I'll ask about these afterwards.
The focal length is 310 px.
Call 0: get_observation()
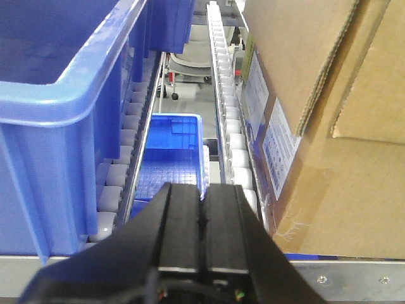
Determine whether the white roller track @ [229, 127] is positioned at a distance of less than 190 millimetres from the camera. No.
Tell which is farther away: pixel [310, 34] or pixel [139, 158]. Pixel [139, 158].
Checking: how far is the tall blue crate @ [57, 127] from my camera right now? ~162 millimetres.
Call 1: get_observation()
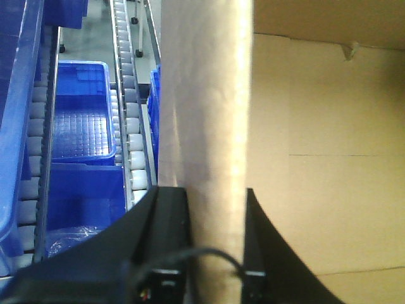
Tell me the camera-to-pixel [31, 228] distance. ~419 millimetres.
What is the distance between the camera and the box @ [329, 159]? ~348 millimetres.
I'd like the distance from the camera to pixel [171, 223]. ~92 millimetres.
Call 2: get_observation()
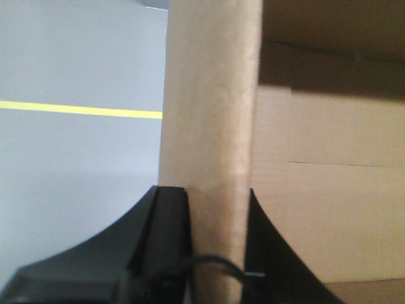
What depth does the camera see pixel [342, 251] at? ~341 millimetres.
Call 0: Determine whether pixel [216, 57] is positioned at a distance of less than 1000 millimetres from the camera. Yes.
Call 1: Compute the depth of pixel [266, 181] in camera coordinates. ~328 millimetres.
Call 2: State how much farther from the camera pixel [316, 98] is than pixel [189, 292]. ~257 millimetres.
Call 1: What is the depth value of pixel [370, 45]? ~362 millimetres.
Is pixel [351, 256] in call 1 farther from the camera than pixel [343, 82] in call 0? Yes.
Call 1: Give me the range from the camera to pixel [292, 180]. ~334 millimetres.
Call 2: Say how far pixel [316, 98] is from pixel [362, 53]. ~81 millimetres.
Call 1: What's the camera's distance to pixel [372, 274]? ~337 millimetres.
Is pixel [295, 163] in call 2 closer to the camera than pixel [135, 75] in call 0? Yes.
